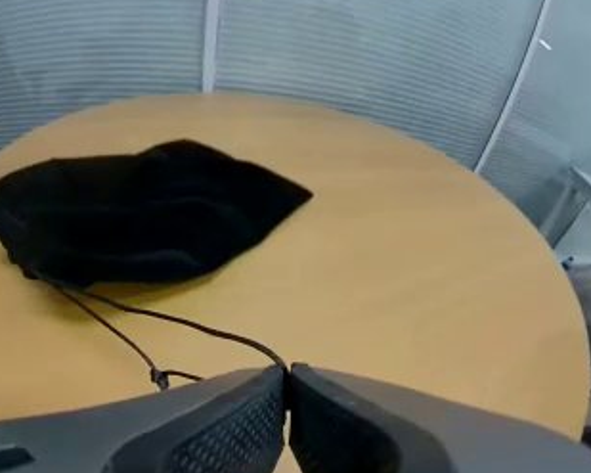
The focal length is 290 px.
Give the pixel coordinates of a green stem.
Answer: There isn't a green stem in this view.
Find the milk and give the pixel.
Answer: I can't spot any milk.
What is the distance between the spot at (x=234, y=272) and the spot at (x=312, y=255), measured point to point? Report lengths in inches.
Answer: The segment joining the spot at (x=234, y=272) and the spot at (x=312, y=255) has a length of 3.3 in.
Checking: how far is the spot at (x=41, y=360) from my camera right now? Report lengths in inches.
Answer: The camera depth at the spot at (x=41, y=360) is 6.1 in.
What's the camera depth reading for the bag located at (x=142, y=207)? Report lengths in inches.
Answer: Seen from the camera, the bag located at (x=142, y=207) lies at a depth of 11.2 in.
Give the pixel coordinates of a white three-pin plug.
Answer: I can't find the white three-pin plug in this picture.
